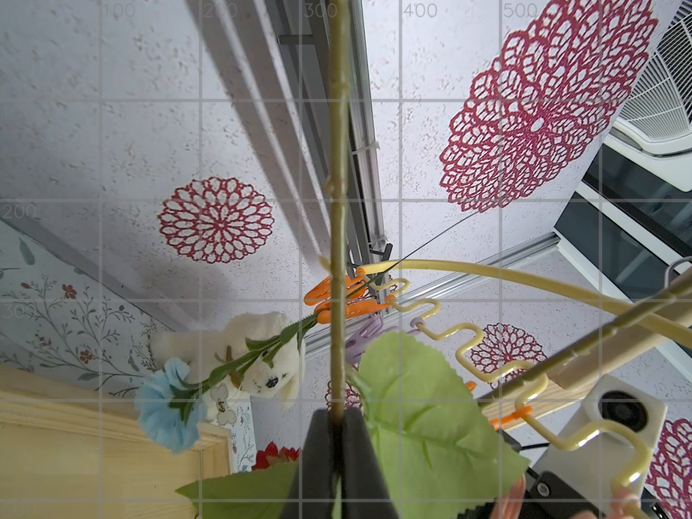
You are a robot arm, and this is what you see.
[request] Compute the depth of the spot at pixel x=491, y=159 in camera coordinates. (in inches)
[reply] 23in.
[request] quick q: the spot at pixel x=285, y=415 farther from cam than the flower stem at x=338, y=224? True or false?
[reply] True.
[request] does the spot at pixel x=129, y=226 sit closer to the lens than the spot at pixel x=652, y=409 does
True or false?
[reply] False.
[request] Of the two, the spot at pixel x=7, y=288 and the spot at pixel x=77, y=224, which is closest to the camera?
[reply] The spot at pixel x=7, y=288.
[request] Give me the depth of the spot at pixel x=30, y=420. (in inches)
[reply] 10in.
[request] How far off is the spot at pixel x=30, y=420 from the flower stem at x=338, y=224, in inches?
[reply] 14in.
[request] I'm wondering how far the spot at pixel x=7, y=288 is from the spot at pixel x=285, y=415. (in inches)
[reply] 24in.
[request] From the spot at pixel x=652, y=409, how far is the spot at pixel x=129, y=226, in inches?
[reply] 22in.
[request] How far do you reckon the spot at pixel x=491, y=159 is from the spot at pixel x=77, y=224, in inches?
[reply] 26in.
